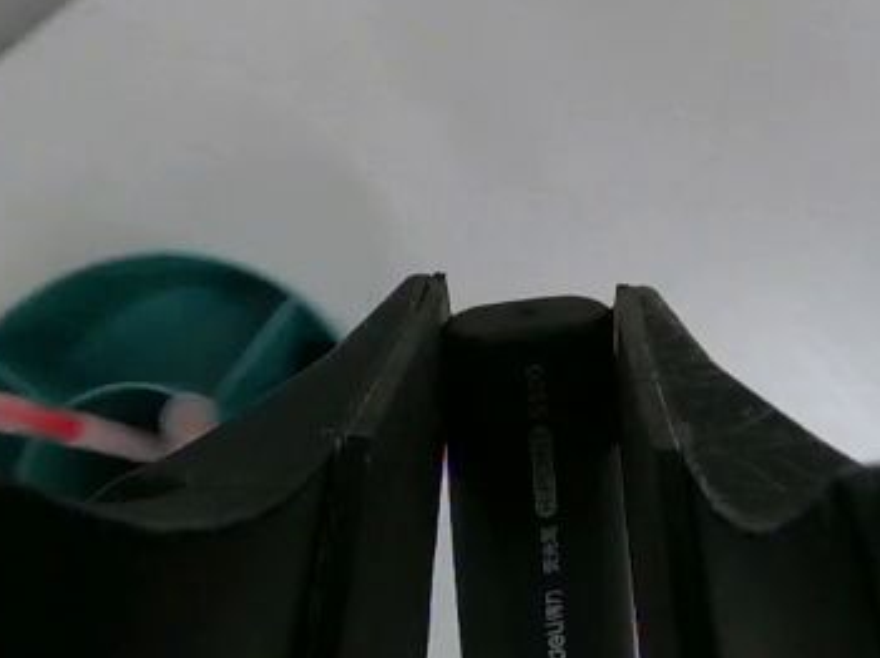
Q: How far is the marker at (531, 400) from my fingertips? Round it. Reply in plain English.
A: The distance from the fingertips to the marker at (531, 400) is 2 cm.
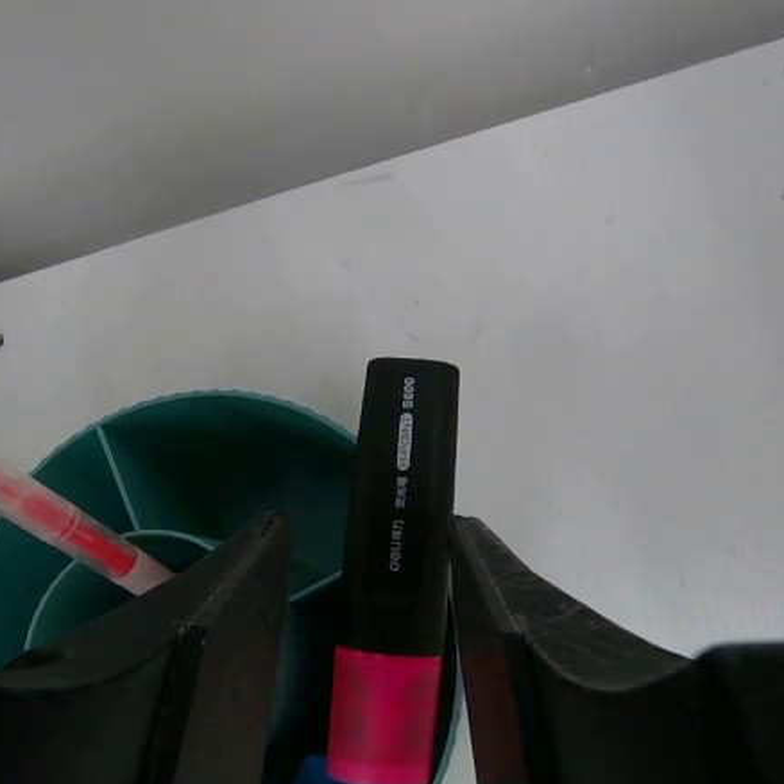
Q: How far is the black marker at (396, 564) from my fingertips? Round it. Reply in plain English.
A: The distance from the fingertips to the black marker at (396, 564) is 3 cm.
